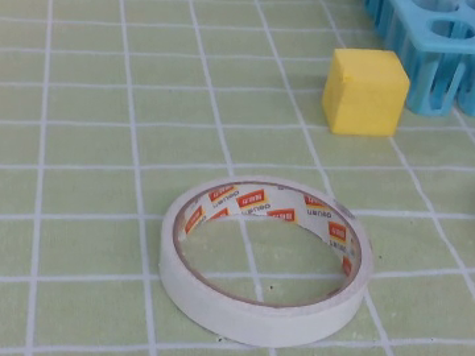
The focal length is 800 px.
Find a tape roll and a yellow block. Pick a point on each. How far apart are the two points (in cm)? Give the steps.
Tape roll: at (247, 321), depth ≈ 34.6 cm
Yellow block: at (367, 86), depth ≈ 47.7 cm
Difference in the image plane ≈ 14.9 cm
Depth difference = 47.7 - 34.6 = 13.1 cm
Straight-line distance = √(difference in the image plane² + depth difference²) = √(14.9² + 13.1²) = 19.8 cm
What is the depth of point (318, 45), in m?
0.600
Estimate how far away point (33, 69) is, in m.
0.524
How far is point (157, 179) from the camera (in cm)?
44.3
